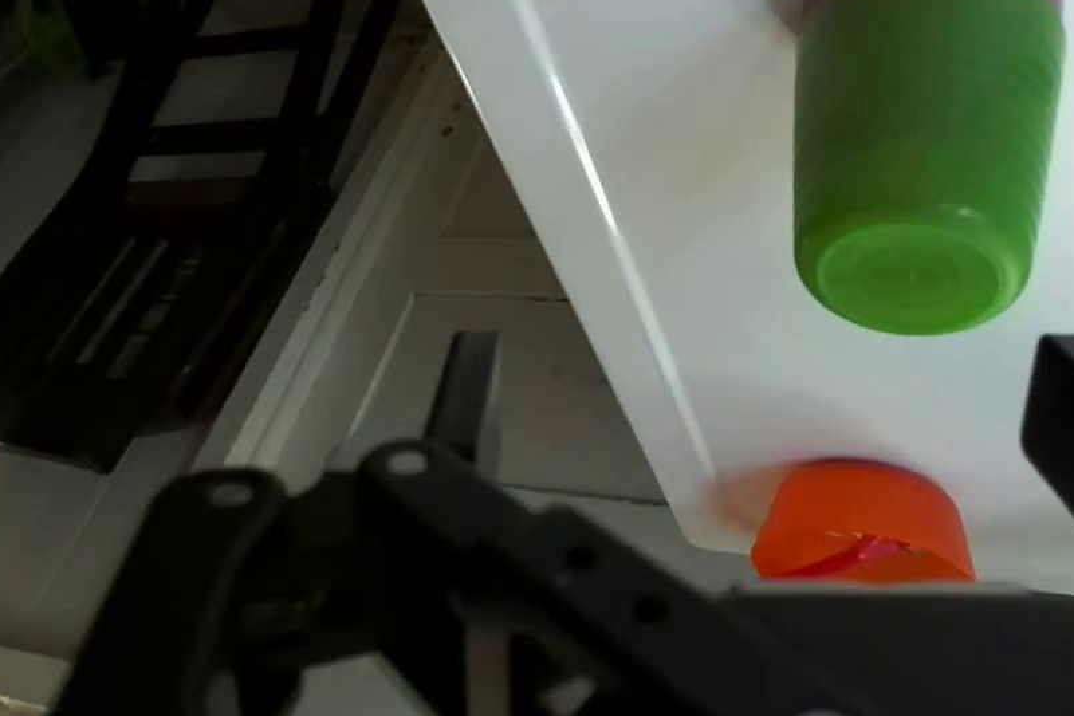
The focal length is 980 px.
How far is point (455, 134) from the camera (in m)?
1.47
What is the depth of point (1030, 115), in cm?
24.3
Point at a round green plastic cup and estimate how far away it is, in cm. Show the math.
Position in the image: (927, 129)
Edge pixels: (794, 110), (1053, 139)
Size in the image = sqrt((1053 - 794)^2 + (139 - 110)^2) = 261 px
True size ≈ 6.5 cm
Distance = focal length * true size / size in the image = 980 * 6.5 / 261 = 24.4 cm
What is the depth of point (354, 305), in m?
1.27
